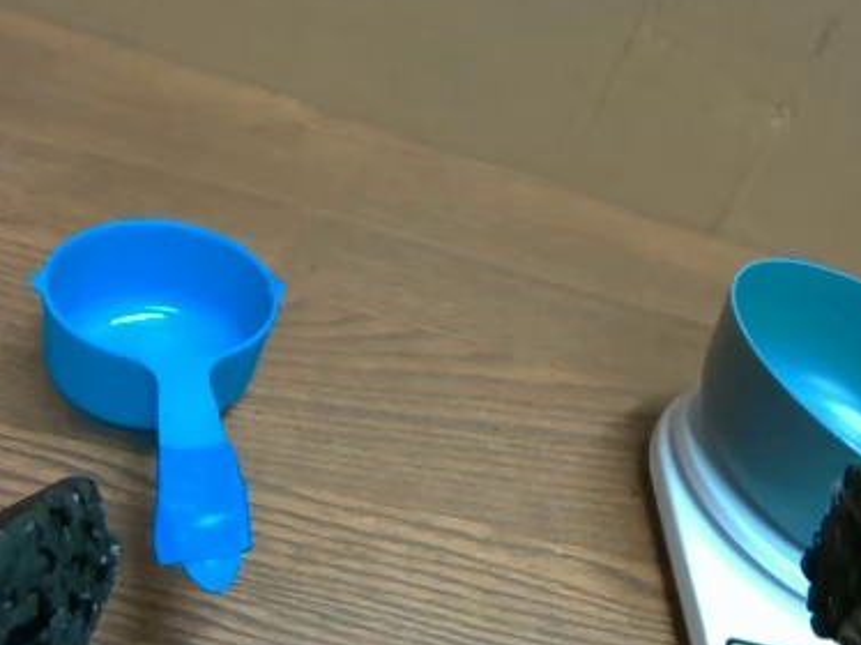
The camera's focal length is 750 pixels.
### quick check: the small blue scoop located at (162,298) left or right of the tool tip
left

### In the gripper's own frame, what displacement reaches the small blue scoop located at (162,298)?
13.9 cm left; 8.8 cm down; 21.6 cm forward

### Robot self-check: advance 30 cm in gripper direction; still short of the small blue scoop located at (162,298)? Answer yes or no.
no

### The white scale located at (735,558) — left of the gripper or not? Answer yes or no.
no

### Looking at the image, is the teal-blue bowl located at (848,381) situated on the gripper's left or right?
right

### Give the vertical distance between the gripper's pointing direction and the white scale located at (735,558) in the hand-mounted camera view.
17.9 cm down

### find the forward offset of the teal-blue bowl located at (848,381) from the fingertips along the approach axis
around 26.2 cm

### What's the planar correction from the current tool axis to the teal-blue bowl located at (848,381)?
20.0 cm right; 16.5 cm down

